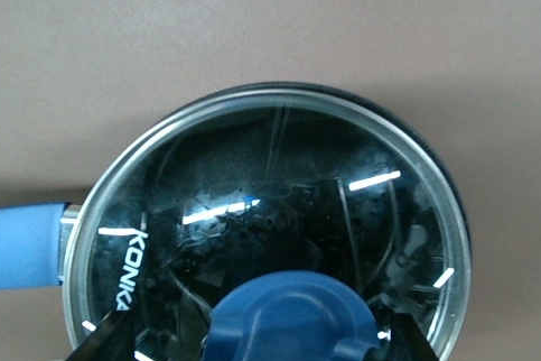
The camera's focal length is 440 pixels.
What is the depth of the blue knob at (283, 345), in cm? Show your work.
Actual size ≈ 5.7 cm
Endpoints: (205, 345), (378, 345)
Size in the image = 378 - 205 = 173 px
Depth = focal length * actual size / size in the image = 440 * 5.7 / 173 = 14.5 cm
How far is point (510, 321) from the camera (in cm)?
30.5
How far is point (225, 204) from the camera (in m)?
0.175
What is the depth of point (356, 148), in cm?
17.9
